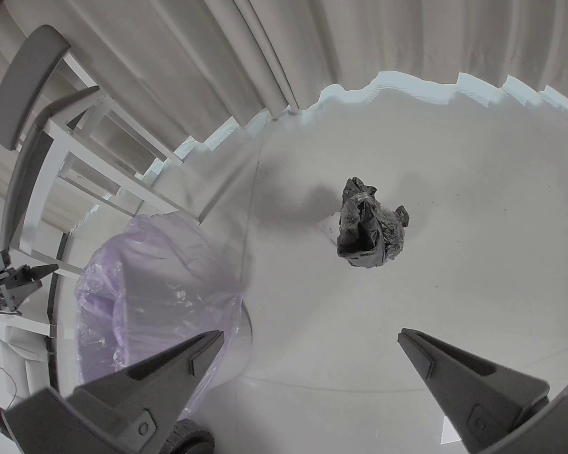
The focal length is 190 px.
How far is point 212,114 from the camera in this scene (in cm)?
61.5

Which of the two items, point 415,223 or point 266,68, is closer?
point 415,223

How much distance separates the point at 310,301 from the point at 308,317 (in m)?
0.027

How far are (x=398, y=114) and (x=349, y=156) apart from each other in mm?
193

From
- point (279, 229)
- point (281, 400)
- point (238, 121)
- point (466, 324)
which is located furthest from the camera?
point (238, 121)

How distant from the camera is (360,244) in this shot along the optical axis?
0.490ft

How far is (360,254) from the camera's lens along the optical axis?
0.144m

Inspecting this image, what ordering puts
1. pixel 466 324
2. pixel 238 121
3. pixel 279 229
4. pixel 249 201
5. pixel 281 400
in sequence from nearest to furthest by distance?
1. pixel 466 324
2. pixel 281 400
3. pixel 279 229
4. pixel 249 201
5. pixel 238 121

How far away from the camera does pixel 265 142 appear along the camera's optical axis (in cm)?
54.0

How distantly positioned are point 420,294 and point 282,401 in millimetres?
290

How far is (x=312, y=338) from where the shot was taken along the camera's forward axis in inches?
10.98

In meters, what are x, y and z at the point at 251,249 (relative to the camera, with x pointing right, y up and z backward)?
(-0.070, -0.047, -0.402)

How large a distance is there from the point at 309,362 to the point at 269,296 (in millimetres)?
135

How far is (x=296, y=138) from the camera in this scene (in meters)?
0.493

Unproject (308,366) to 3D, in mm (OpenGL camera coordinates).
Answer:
(34, -224, -262)

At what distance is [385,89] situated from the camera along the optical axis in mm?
452

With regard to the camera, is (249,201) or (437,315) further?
(249,201)

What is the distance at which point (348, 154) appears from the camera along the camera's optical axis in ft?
1.312

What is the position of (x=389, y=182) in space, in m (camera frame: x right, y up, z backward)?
(0.202, 0.089, -0.332)

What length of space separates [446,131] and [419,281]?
1.174 ft

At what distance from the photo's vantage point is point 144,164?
0.797m

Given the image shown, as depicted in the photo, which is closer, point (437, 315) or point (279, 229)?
point (437, 315)

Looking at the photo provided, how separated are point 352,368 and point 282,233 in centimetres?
27.3
